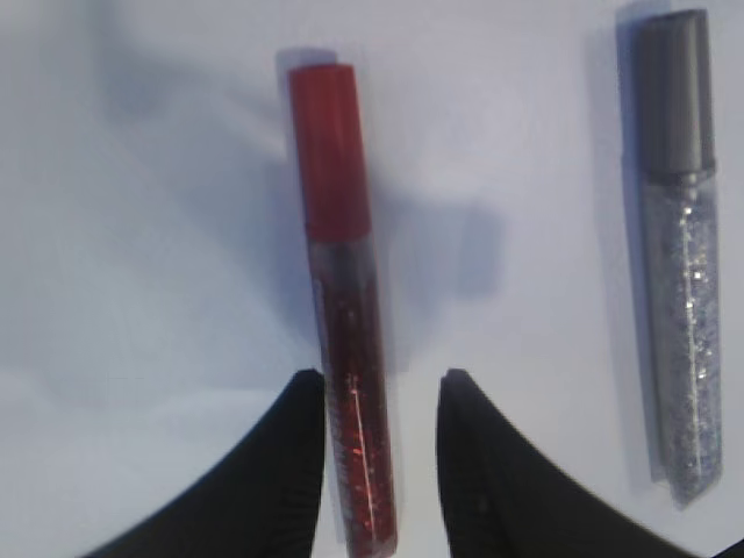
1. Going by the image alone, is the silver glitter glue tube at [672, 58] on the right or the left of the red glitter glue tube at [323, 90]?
right
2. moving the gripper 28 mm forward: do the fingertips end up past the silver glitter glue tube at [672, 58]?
yes
